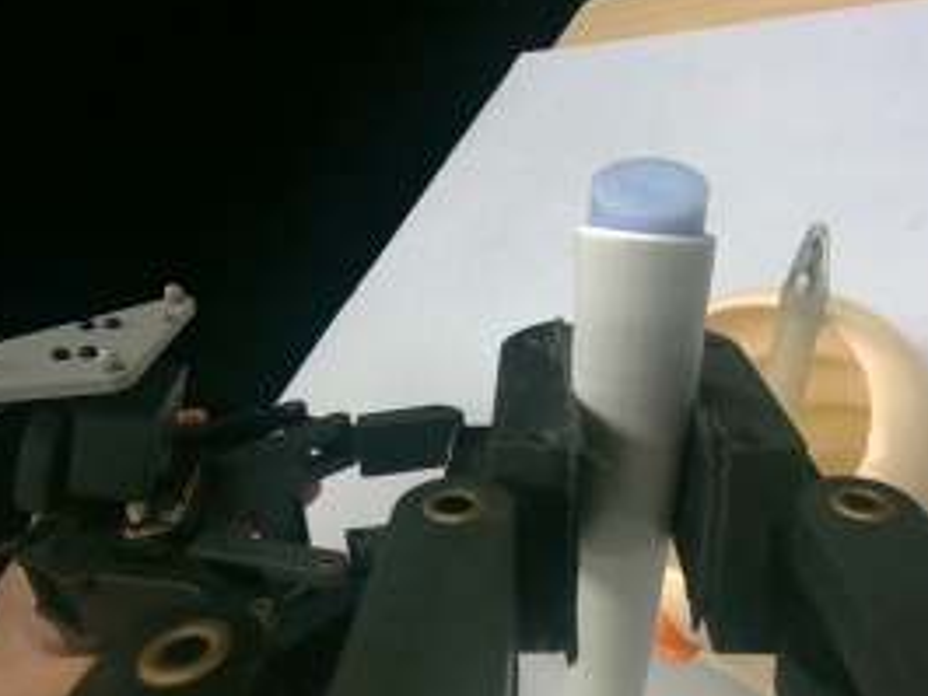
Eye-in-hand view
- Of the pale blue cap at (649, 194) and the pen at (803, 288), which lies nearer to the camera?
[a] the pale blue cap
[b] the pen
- a
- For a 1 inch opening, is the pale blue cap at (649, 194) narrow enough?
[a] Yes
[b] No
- a
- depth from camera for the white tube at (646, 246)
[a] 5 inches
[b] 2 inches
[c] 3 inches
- c
